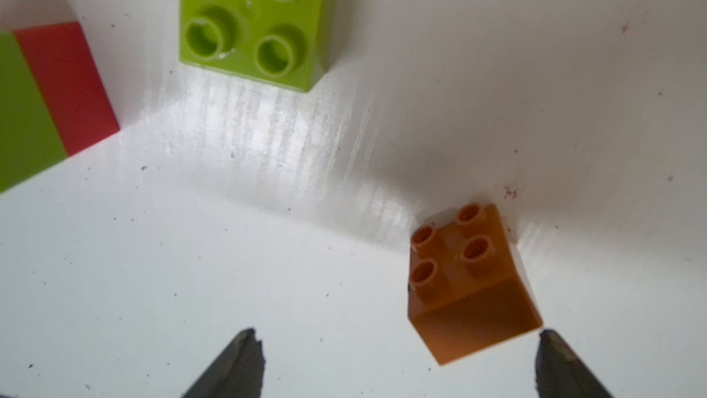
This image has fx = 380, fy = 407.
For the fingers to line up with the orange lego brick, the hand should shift 2 cm to the right.
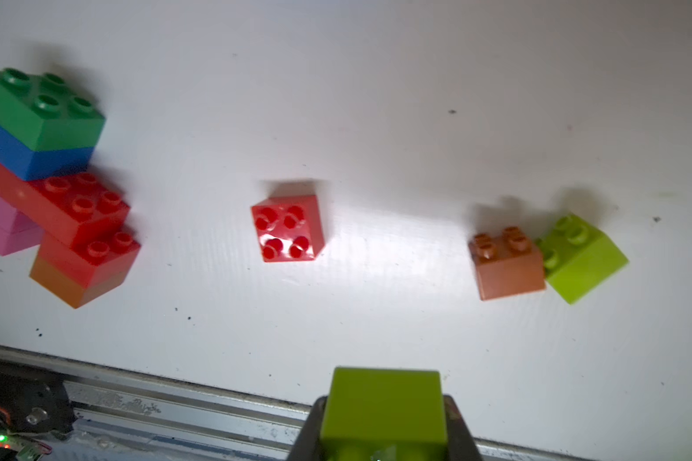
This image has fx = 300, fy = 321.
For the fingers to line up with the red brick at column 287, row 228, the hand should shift 5 cm to the left.
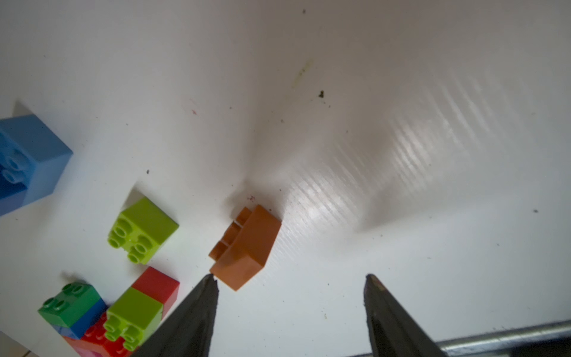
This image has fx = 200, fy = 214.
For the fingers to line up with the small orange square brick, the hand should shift 2 cm to the left.
